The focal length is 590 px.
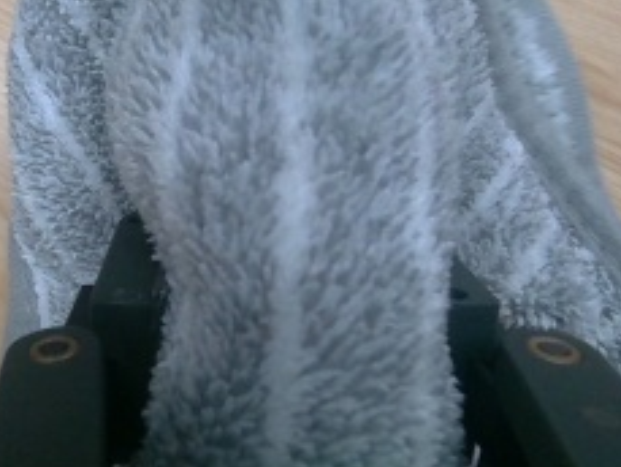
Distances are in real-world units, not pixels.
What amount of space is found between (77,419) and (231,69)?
0.146ft

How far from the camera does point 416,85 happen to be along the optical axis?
0.255 feet

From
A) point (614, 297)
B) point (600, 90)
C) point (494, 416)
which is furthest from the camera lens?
point (600, 90)

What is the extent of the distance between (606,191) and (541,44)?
0.035m

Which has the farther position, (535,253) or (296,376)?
(535,253)

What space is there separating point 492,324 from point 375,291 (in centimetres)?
1.7

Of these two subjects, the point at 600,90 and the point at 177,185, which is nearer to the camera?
the point at 177,185

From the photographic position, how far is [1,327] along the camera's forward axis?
11.7 centimetres

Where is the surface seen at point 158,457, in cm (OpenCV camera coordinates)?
(-1.8, 2.7, 7.0)

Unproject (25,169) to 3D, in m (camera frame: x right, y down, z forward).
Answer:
(-0.055, -0.012, 0.106)

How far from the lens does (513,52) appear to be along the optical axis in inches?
5.44

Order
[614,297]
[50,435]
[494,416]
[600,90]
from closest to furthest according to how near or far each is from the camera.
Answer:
[50,435] → [494,416] → [614,297] → [600,90]

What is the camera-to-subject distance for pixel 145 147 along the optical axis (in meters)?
0.073

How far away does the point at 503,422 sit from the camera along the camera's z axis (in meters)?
0.074

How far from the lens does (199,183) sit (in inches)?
2.80

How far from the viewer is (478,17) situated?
14.1 centimetres

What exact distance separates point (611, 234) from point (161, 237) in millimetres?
90

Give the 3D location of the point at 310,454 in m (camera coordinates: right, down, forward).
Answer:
(0.000, 0.025, 0.069)

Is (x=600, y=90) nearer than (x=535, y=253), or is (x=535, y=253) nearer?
(x=535, y=253)

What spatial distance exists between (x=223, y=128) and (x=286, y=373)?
0.099 feet

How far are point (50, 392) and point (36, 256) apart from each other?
5.3 centimetres

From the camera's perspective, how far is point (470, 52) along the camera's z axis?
5.26 inches

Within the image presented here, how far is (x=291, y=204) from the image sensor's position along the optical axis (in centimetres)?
7.1
